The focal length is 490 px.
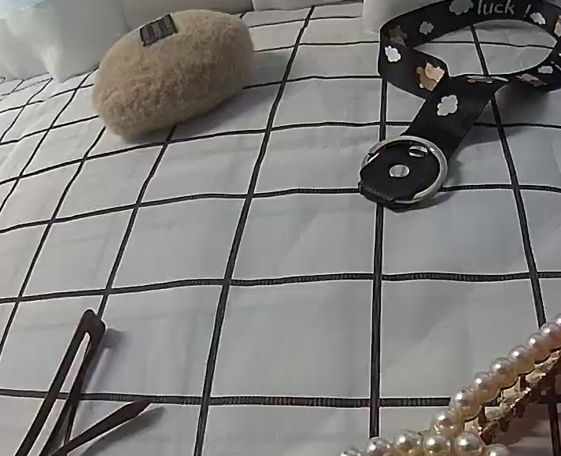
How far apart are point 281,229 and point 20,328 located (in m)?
0.106

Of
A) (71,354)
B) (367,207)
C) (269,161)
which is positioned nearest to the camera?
(71,354)

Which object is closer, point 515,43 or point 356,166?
point 356,166

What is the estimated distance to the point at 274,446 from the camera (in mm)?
114

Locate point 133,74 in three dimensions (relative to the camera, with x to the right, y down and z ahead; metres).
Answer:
(-0.067, -0.070, 0.201)

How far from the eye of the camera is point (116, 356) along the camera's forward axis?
5.67 inches

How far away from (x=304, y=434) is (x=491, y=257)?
76mm

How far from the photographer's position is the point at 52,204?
209mm

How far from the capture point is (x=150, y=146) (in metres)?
0.216

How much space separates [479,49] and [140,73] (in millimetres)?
162

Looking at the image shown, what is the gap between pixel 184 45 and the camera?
201 millimetres

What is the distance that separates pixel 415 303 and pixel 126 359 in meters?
0.090

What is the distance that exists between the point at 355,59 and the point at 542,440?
0.640 ft

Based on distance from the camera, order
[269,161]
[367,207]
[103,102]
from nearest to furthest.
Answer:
[367,207] → [269,161] → [103,102]

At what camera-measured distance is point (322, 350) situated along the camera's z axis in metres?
0.129

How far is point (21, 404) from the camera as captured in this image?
5.58 inches

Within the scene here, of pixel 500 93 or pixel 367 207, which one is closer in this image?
pixel 367 207

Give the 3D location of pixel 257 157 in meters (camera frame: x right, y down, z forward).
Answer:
(-0.010, -0.028, 0.191)

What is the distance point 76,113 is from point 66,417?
0.617 feet

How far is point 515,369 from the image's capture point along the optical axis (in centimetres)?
9.2

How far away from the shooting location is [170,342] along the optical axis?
142 millimetres

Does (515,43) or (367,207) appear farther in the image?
(515,43)

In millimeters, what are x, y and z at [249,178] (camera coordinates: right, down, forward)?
(-12, -19, 184)
